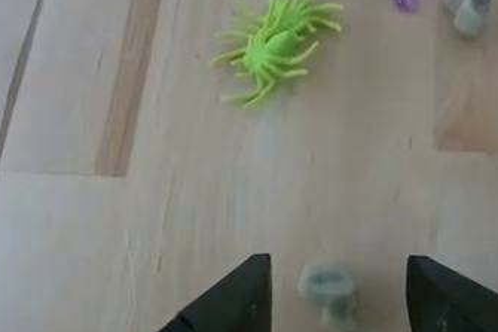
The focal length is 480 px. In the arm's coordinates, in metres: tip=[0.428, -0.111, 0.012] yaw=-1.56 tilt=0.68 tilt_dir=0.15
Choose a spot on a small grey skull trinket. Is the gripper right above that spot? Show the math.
Small grey skull trinket: at (330, 297)
Spot straight below the gripper: (343, 284)
Gap right in the image ≈ -0.004 m
Gap up in the image ≈ -0.003 m
Image right, in the arm's axes = (cos(yaw), sin(yaw)) = (cos(-1.56), sin(-1.56)) = (0.011, -1.000)
Image up, in the arm's axes = (-sin(yaw), cos(yaw)) = (1.000, 0.011)
Move = gap right × image right + gap up × image up = -0.004 × (0.011, -1.000) + (-0.003) × (1.000, 0.011) = (-0.003, 0.004) m
Target = tip + move = (0.428, -0.111) + (-0.003, 0.004) = (0.425, -0.107) m
Length of the move = √((-0.003)² + 0.004²) = 0.005 m
Lined up (within 0.02 m)? 0.005 < 0.02, so yes
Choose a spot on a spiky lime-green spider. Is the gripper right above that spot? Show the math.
Spiky lime-green spider: at (275, 48)
Spot straight below the gripper: (343, 284)
Gap right in the image ≈ -0.017 m
Gap up in the image ≈ 0.066 m
Image right, in the arm's axes = (cos(yaw), sin(yaw)) = (cos(-1.56), sin(-1.56)) = (0.011, -1.000)
Image up, in the arm's axes = (-sin(yaw), cos(yaw)) = (1.000, 0.011)
Move = gap right × image right + gap up × image up = -0.017 × (0.011, -1.000) + 0.066 × (1.000, 0.011) = (0.066, 0.018) m
Target = tip + move = (0.428, -0.111) + (0.066, 0.018) = (0.494, -0.093) m
Length of the move = √(0.066² + 0.018²) = 0.068 m
Lined up (within 0.02 m)? 0.068 ≥ 0.02, so no
